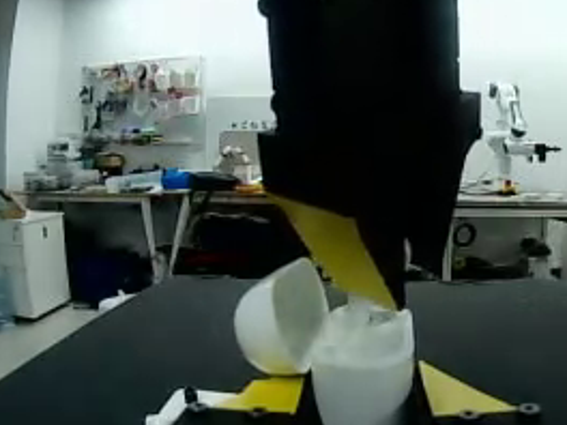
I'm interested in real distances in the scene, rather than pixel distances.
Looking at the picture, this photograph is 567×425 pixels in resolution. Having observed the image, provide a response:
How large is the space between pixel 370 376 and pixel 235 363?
37.5 centimetres

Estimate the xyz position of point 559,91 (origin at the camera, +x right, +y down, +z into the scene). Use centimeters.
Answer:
(196.8, -88.9, 275.5)

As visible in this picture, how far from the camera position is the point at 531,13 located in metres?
2.756

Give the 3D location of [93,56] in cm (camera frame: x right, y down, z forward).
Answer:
(-166.7, -127.8, 346.8)

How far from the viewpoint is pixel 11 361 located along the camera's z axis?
1911 millimetres

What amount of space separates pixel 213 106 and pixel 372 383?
333.4cm

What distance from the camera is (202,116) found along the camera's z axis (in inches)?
129.76

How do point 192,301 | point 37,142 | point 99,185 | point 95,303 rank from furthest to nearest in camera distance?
point 37,142 > point 99,185 > point 95,303 > point 192,301

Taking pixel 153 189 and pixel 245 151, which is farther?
pixel 245 151

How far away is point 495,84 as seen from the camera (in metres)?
2.581

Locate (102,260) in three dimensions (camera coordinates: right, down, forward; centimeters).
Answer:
(-119.5, 31.5, 278.9)

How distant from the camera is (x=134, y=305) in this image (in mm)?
615

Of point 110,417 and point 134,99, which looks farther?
point 134,99

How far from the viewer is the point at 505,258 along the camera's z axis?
2.934 m

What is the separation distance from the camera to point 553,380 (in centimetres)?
34.4

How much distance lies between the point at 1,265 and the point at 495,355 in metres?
2.793

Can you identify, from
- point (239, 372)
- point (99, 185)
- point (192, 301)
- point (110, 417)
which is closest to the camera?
point (110, 417)

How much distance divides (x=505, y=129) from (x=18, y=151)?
3.548m

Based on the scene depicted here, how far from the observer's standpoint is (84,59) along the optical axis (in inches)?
137.29

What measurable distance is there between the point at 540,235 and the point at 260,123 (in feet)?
7.179

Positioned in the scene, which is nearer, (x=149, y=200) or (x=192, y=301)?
(x=192, y=301)

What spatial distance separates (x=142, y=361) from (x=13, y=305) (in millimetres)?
2538

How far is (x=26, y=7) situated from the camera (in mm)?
3043
